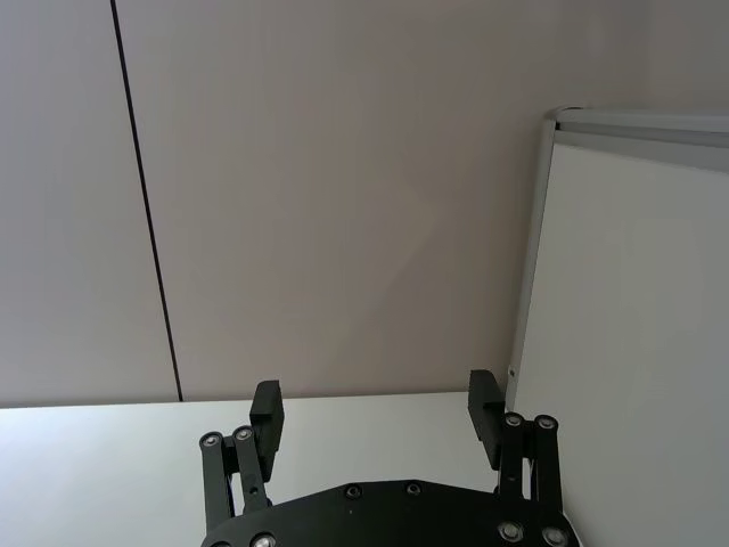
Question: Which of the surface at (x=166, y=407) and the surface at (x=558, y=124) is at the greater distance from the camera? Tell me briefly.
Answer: That's the surface at (x=166, y=407).

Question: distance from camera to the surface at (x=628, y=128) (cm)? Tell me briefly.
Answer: 34.3 cm from the camera.

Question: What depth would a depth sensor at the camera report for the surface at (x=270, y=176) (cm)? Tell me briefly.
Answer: 49.2 cm or so.

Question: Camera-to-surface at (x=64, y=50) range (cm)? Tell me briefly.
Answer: About 43.8 cm.

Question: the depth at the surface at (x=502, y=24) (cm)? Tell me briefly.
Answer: 44.3 cm or so.

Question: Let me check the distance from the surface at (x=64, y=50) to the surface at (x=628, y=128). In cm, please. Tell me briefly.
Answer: I'd say 51.9 cm.

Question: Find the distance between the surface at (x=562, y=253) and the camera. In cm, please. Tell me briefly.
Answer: The surface at (x=562, y=253) sits about 44.1 cm away.

